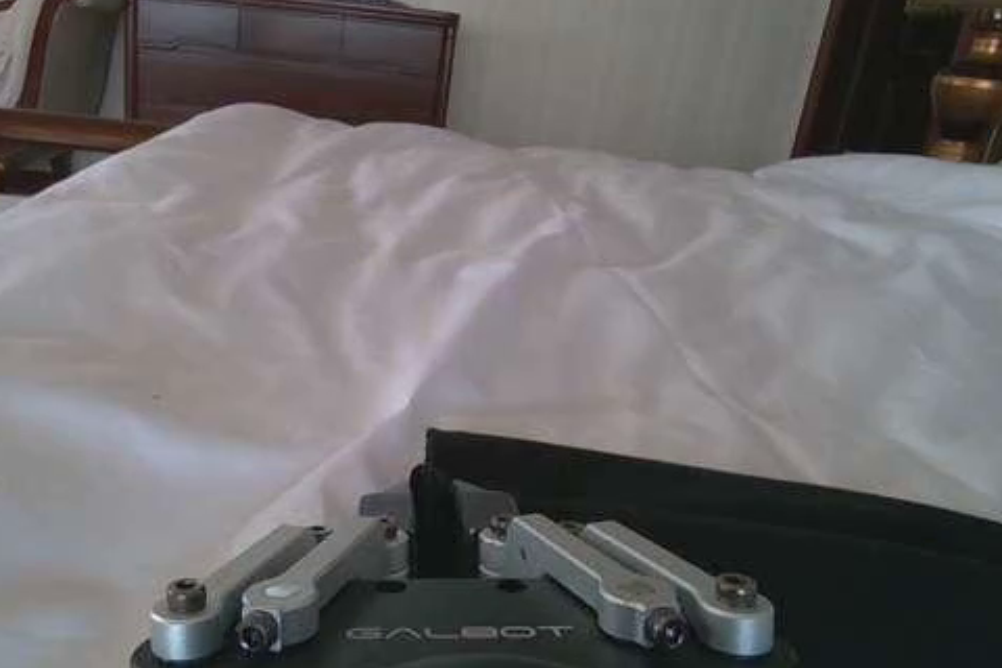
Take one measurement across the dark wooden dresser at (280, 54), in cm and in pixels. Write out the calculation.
Real size ≈ 112.6 cm
Endpoints: (129, 52), (452, 58)
Size in the image = √((452 − 129)² + (58 − 52)²) = 323 px
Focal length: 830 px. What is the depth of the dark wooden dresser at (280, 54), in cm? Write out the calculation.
Depth = focal length × real size ÷ size in the image = 830 × 112.6 ÷ 323 = 289.3 cm
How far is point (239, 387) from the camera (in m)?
0.398
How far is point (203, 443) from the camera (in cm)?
32.9
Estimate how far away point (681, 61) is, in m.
3.398
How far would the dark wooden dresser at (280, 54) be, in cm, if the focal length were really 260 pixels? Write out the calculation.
Depth = focal length × real size ÷ size in the image = 260 × 112.6 ÷ 323 = 90.6 cm
